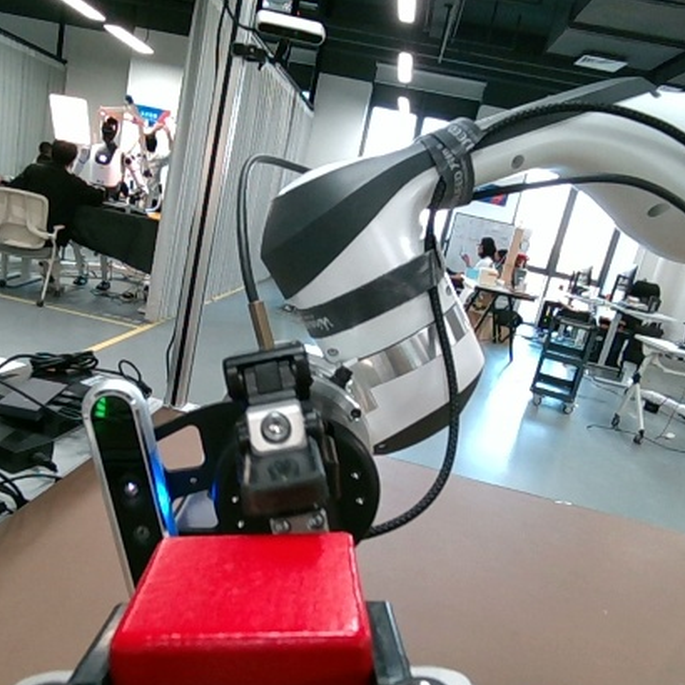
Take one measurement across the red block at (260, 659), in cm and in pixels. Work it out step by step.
Real size ≈ 4.9 cm
Edges: (111, 659), (371, 659)
Size in pixels = 371 - 111 = 260 px
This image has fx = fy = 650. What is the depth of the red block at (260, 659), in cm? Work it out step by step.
Distance = focal length × real size / size in pixels = 650 × 4.9 / 260 = 12.3 cm
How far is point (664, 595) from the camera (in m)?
1.04
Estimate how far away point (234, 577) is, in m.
0.14
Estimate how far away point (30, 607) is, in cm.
69.8
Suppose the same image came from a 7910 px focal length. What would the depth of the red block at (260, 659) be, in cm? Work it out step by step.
Distance = focal length × real size / size in pixels = 7910 × 4.9 / 260 = 149.1 cm
